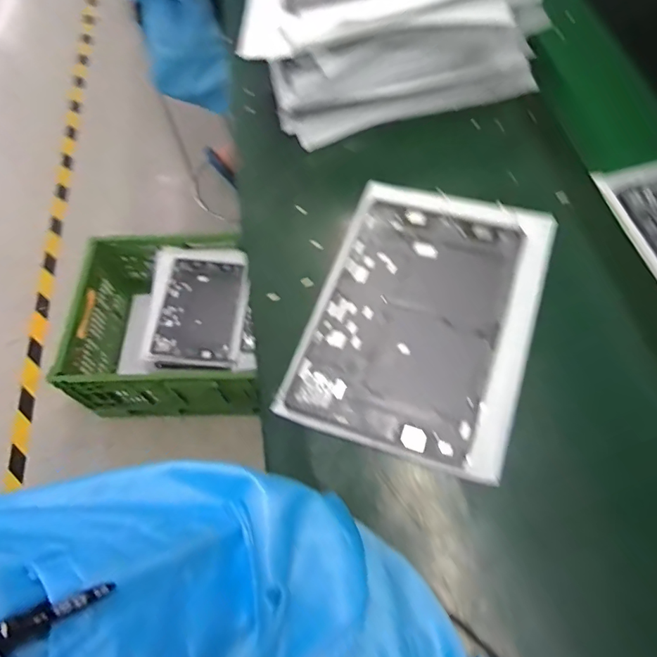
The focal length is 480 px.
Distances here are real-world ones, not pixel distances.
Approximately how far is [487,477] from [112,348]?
1180 millimetres

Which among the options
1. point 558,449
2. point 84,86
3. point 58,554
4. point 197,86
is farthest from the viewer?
point 84,86

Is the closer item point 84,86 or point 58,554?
point 58,554

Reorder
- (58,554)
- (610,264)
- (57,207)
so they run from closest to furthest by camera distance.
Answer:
1. (58,554)
2. (610,264)
3. (57,207)

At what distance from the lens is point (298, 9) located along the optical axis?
0.502 metres

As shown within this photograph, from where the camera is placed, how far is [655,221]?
49.5 centimetres

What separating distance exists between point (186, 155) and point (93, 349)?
0.735 m

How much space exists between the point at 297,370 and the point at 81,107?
1910mm

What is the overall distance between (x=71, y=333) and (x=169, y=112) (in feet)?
2.746

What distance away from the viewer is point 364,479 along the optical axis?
1.346ft

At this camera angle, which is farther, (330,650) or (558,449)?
(558,449)

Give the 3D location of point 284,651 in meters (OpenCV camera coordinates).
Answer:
(-0.025, 0.185, 0.277)

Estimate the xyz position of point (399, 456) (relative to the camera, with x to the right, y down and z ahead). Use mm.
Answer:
(60, 108, 409)

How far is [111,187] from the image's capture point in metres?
1.636

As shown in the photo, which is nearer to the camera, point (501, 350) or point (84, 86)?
point (501, 350)

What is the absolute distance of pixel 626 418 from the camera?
0.477m

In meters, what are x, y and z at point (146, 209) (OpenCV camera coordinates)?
(-0.603, -0.395, 1.602)

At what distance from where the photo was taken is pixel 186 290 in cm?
115.0

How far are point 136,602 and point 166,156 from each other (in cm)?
159.2

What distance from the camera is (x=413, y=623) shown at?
306 millimetres

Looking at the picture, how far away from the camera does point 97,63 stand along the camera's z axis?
77.86 inches

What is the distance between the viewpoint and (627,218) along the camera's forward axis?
50.2 centimetres

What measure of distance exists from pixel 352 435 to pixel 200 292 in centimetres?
81.5
